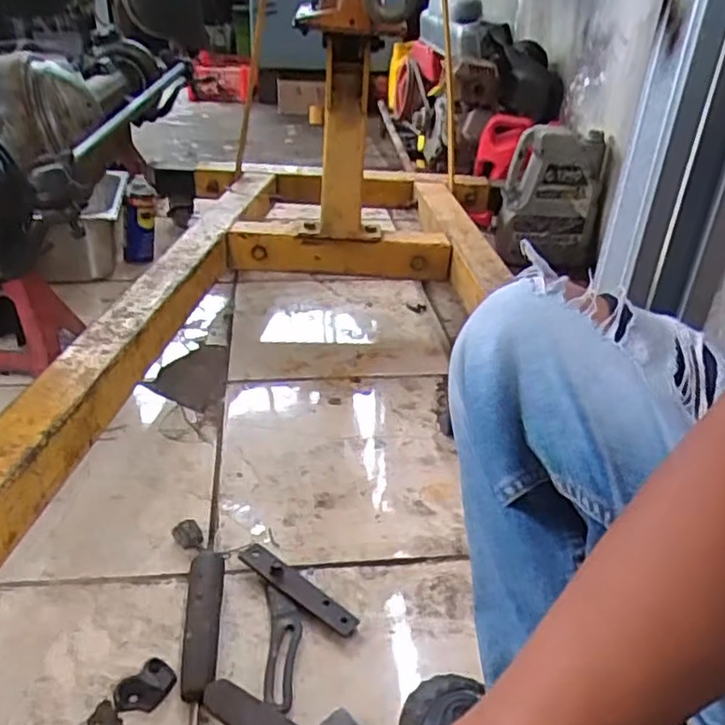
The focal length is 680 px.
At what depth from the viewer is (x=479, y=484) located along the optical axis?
477mm

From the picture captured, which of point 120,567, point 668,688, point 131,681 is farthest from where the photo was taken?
point 120,567

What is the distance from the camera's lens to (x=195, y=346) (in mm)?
1211

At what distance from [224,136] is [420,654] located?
1939 mm

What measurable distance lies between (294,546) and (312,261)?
0.584 metres

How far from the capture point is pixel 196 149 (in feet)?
6.794

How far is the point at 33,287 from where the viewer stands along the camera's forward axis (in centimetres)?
98.7

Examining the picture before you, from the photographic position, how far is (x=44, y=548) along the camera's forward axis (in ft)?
2.535

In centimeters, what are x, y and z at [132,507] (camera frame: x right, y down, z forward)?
(-28.8, 18.0, 84.5)

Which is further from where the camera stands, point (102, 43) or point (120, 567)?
point (102, 43)

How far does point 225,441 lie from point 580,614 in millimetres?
744

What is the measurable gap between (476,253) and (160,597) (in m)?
0.772

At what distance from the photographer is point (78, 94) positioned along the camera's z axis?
3.437 ft

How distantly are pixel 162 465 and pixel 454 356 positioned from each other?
1.854 ft

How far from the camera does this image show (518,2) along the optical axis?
177.7 cm

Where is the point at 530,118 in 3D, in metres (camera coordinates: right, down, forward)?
(0.394, -0.571, 1.582)

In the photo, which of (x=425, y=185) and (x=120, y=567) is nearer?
(x=120, y=567)

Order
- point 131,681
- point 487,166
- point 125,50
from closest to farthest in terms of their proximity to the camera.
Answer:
1. point 131,681
2. point 125,50
3. point 487,166

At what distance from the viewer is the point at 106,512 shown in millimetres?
836

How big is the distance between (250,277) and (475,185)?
23.07 inches

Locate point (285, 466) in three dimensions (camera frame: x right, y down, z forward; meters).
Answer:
(-0.108, 0.145, 0.947)

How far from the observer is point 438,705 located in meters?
0.588
